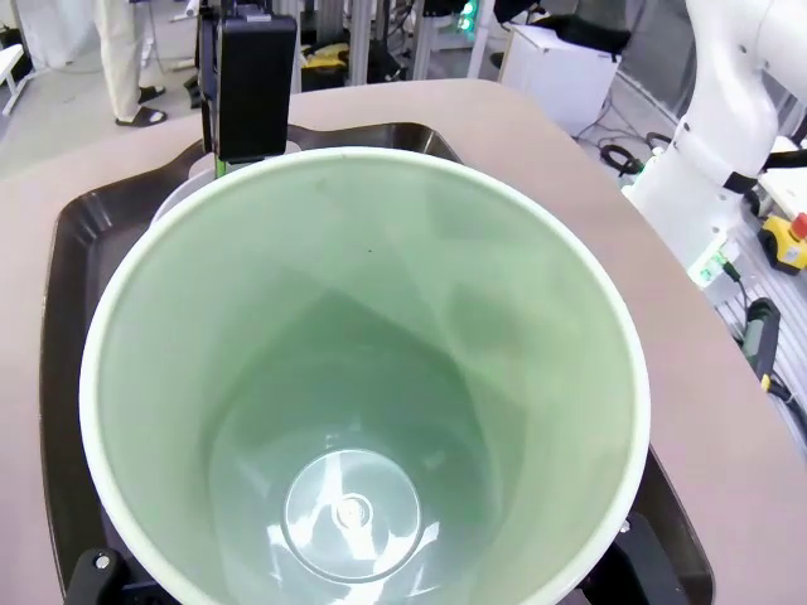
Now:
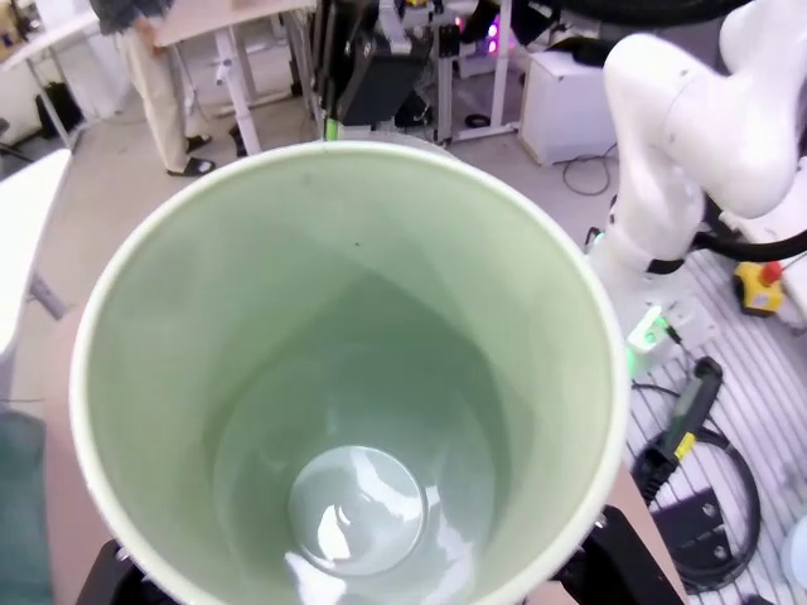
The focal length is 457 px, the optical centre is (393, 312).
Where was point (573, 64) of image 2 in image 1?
[557, 40]
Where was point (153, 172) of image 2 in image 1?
[102, 122]
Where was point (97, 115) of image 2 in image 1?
[47, 64]
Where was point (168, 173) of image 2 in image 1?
[116, 122]
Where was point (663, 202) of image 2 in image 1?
[750, 110]
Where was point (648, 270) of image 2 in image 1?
[725, 185]
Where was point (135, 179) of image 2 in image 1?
[81, 127]
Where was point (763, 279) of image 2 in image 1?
[794, 232]
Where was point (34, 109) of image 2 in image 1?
out of view
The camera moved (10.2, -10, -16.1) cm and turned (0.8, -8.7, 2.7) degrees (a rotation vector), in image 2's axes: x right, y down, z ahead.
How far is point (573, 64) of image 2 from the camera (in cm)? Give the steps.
Same point in image 1: (557, 40)
Lens distortion: too large to triangulate
Depth ≈ 166.7 cm
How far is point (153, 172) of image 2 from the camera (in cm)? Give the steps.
Same point in image 1: (102, 122)
Lens distortion: too large to triangulate
Depth ≈ 222.3 cm
